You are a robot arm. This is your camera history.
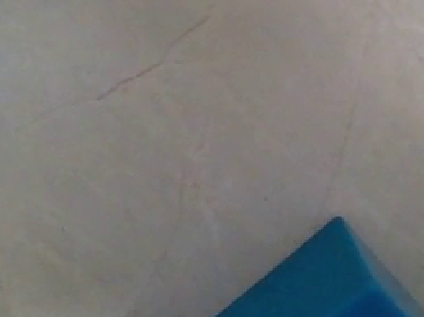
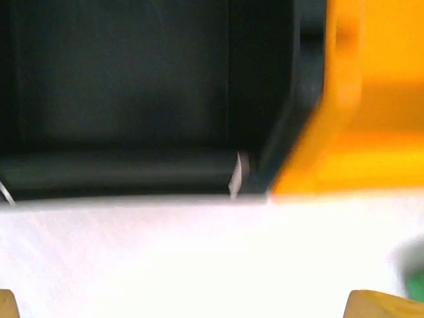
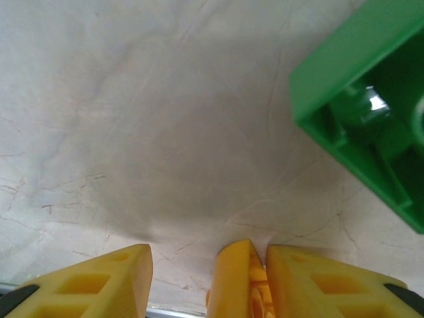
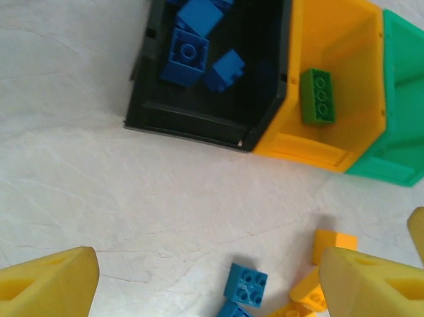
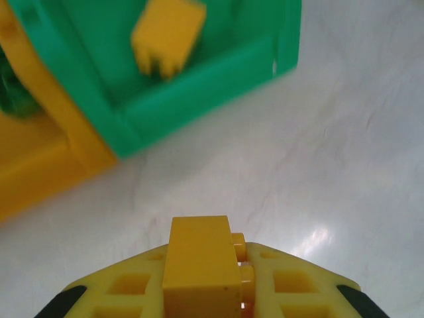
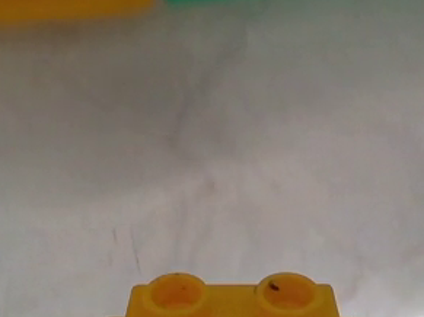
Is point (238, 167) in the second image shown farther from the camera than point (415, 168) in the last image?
No
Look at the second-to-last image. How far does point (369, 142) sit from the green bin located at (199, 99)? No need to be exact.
14 centimeters
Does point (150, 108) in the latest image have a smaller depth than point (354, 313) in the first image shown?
No
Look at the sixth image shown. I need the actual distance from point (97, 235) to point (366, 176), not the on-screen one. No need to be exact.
8 centimeters
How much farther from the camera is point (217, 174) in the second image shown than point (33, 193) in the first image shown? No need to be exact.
6 centimeters
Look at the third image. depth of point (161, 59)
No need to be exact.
6 centimeters
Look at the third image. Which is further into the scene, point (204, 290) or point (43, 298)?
Point (204, 290)
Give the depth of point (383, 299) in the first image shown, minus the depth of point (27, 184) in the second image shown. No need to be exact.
-6 centimeters
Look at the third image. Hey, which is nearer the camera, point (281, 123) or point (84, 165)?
Point (281, 123)
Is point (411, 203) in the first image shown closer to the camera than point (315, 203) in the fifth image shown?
Yes
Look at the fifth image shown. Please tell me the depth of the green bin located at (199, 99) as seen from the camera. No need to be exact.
14 centimeters
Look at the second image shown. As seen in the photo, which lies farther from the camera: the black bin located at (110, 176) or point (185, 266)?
Point (185, 266)
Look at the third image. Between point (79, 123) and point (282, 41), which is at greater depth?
Point (79, 123)
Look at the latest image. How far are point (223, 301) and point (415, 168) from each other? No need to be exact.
11 centimeters
